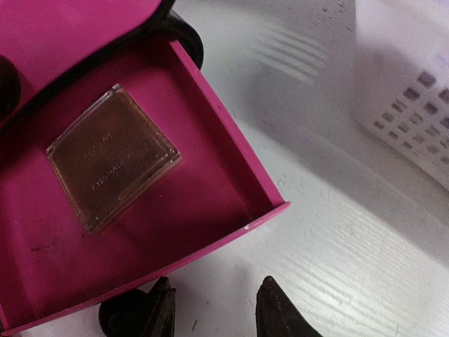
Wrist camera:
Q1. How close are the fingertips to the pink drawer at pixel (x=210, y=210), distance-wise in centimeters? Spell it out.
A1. Four centimetres

